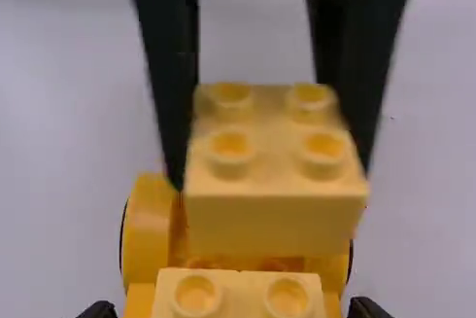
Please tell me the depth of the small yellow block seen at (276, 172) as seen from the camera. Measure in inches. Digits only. 2.9
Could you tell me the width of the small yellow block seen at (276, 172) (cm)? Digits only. 3.4
